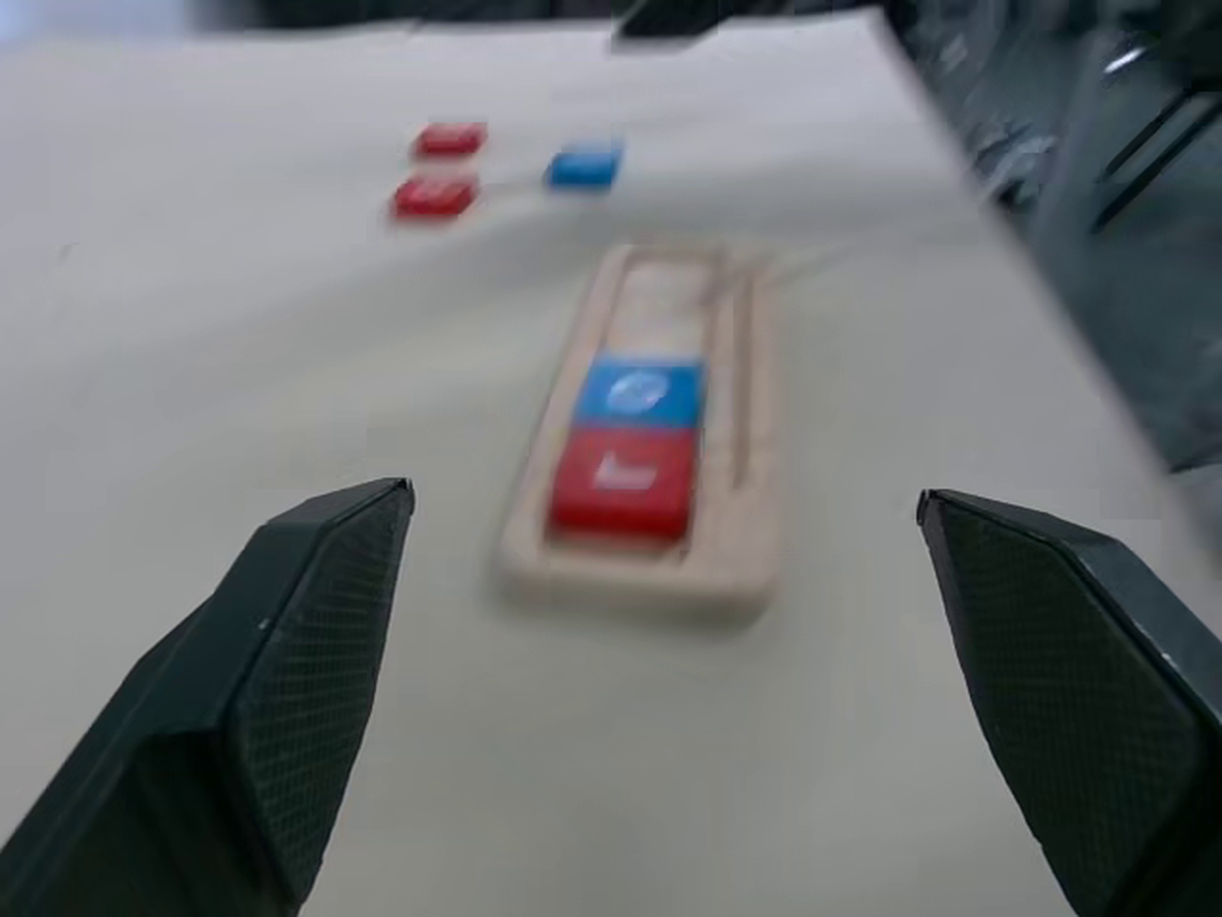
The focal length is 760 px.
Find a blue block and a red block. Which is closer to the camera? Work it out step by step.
Blue block: at (608, 405), depth ≈ 18.7 cm
Red block: at (426, 195), depth ≈ 31.6 cm
Depths: 18.7 < 31.6
Closer: blue block
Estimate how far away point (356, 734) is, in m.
0.080
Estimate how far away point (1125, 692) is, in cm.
6.3
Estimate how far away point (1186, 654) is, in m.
0.061
